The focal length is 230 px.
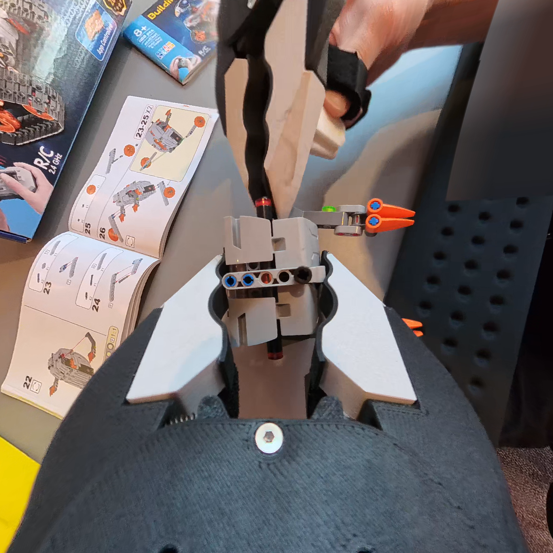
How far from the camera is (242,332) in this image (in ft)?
0.379

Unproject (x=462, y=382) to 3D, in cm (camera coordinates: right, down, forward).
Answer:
(14.0, 8.0, 17.5)

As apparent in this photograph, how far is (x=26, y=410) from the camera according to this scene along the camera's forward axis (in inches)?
9.53

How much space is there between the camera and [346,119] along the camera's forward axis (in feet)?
0.461

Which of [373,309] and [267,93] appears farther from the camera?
[267,93]

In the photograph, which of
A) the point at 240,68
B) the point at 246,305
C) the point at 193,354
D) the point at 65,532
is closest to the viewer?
the point at 65,532

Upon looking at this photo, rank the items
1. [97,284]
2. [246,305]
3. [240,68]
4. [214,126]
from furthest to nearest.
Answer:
[214,126] > [97,284] > [240,68] > [246,305]

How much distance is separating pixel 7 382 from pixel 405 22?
1.508ft

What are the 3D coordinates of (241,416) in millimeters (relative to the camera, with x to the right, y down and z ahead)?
(-32, 128, 213)

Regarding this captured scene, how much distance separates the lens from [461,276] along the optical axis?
0.187m

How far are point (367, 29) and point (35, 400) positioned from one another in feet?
1.355

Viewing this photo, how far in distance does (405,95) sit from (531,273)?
0.673 feet

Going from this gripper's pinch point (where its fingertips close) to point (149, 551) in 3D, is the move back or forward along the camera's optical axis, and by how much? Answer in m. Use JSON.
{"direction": "back", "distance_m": 0.116}

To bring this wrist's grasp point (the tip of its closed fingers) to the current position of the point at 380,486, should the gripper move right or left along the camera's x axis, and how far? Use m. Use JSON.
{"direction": "right", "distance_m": 0.020}

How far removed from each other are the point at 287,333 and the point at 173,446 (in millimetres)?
71

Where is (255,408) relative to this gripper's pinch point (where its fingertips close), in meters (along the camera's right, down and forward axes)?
(-0.019, 0.135, 0.059)

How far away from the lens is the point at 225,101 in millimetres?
145

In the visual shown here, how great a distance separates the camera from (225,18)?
14.0cm

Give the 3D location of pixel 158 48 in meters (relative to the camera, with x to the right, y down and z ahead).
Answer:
(-0.147, -0.284, 0.289)

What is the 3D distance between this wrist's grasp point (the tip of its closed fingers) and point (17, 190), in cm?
28.4

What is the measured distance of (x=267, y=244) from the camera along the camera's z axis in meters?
0.108

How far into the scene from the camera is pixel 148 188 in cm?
25.8

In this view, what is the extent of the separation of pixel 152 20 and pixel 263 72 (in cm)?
31.1

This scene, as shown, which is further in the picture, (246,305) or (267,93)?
(267,93)

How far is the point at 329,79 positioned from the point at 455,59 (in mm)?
231

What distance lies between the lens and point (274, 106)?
0.112m

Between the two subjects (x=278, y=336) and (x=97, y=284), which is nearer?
(x=278, y=336)
